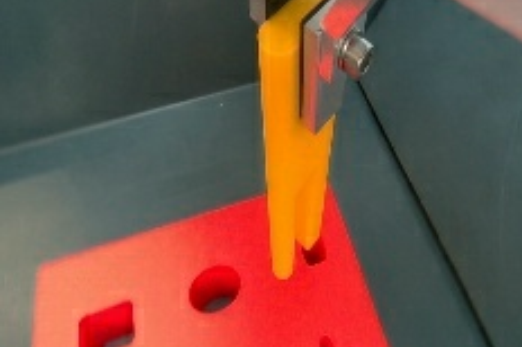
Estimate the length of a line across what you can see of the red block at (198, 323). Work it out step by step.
True size ≈ 23.7 cm
Opposite edges: (34, 323), (379, 323)
Size in the image = 379 - 34 = 345 px
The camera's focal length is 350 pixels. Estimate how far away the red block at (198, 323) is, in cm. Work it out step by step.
Depth = focal length · true size / size in the image = 350 · 23.7 / 345 = 24.0 cm
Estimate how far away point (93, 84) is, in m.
0.353
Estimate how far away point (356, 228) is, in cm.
34.2
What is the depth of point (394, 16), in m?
0.409
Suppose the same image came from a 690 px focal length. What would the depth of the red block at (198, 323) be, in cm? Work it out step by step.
Depth = focal length · true size / size in the image = 690 · 23.7 / 345 = 47.4 cm
